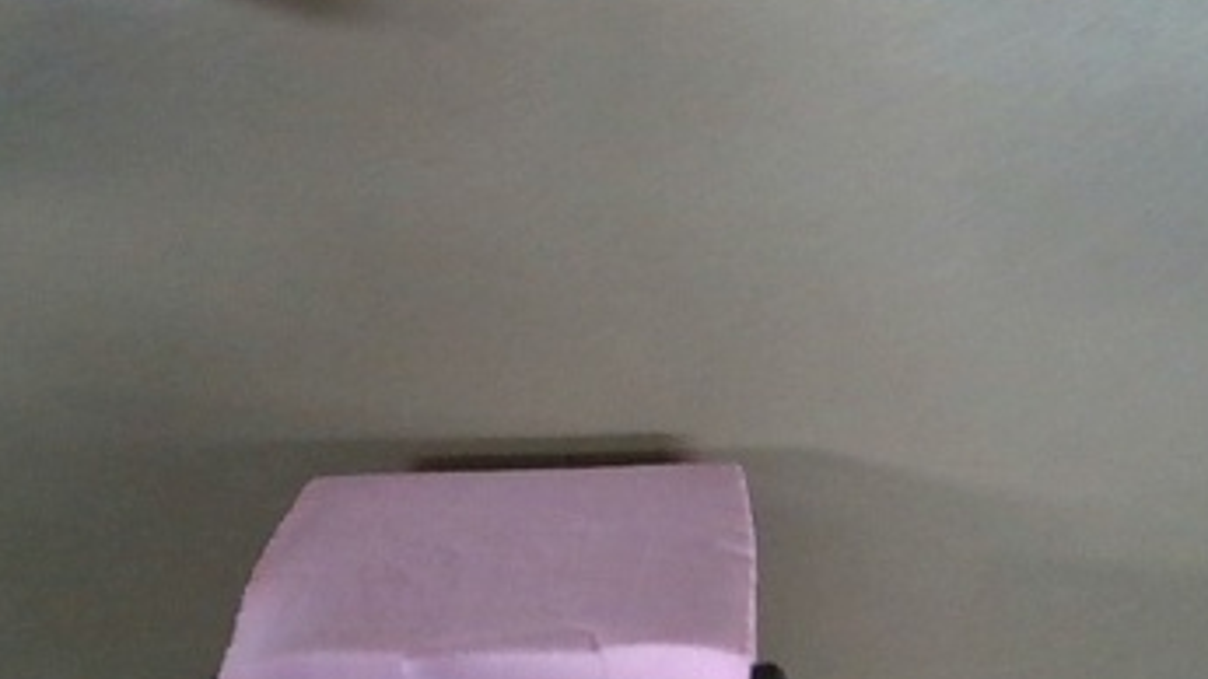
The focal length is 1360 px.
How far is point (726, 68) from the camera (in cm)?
20.2
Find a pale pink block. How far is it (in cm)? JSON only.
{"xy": [453, 603], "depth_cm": 14.8}
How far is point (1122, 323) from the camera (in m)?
0.20
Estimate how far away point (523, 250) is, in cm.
20.9
